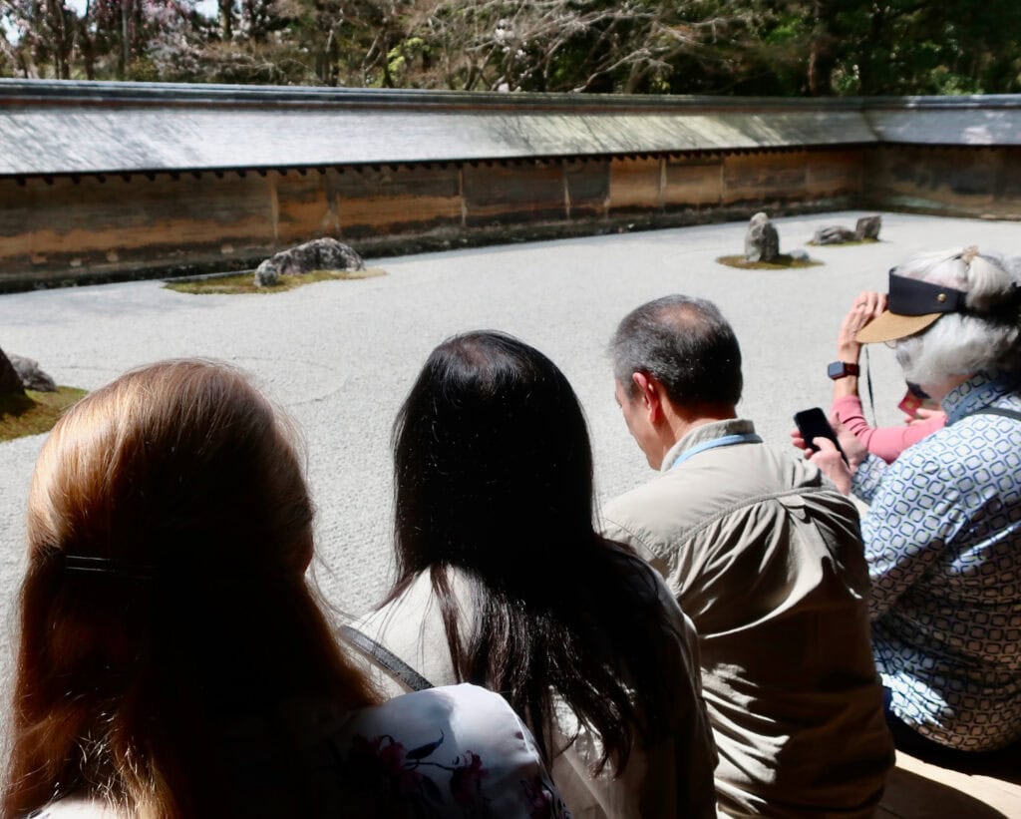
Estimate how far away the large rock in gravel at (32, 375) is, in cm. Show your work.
Edge pixels: (10, 354), (47, 392)
Real span ≈ 32.1 cm
Apparent span = √((47 - 10)² + (392 - 354)²) = 53 px
Focal length ≈ 960 px
Depth = focal length · real span / apparent span = 960 · 32.1 / 53 = 581.4 cm
